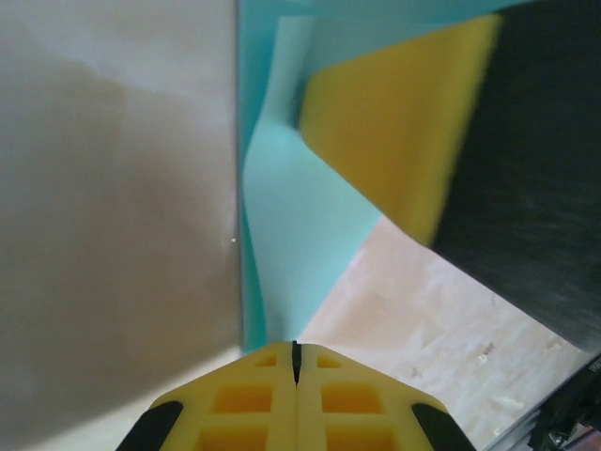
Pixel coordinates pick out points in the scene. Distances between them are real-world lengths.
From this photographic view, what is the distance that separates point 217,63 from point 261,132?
1.7 centimetres

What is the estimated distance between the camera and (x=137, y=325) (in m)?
0.082

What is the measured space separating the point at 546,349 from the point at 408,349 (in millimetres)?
172

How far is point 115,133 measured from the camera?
0.067m

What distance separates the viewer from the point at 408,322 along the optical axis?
0.144 metres

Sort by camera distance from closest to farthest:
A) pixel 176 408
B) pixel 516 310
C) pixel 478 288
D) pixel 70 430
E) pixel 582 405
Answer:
pixel 176 408 < pixel 70 430 < pixel 478 288 < pixel 516 310 < pixel 582 405

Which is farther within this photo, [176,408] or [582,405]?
[582,405]

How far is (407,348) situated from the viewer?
0.151 m

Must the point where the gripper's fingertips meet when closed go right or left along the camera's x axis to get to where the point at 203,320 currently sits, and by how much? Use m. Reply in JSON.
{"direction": "left", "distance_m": 0.023}

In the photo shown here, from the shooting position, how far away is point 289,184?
0.299 ft

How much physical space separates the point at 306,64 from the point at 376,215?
4.9 centimetres

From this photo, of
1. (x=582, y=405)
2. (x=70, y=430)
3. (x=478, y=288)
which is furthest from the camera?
(x=582, y=405)

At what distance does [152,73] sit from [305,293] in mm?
69

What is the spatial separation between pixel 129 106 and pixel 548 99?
6.7cm

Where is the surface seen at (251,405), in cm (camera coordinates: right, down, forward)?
(-0.9, 3.5, 7.3)

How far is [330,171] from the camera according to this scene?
96 millimetres

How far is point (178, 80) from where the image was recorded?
69mm

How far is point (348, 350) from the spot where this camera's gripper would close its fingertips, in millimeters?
41

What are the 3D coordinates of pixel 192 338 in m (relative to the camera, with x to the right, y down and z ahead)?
(-0.025, 0.027, 0.092)

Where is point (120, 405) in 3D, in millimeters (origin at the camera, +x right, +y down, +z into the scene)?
(-41, 42, 87)

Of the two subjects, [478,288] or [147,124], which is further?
[478,288]

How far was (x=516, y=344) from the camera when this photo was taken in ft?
0.722

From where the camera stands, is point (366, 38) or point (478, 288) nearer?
point (366, 38)

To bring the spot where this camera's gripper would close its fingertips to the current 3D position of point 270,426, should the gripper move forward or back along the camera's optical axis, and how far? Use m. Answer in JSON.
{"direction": "back", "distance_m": 0.036}

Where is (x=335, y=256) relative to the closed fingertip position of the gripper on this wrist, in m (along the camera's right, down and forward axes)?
(0.011, -0.026, 0.015)

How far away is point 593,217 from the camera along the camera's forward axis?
0.053 metres

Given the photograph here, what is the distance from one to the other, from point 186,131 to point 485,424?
0.270 meters
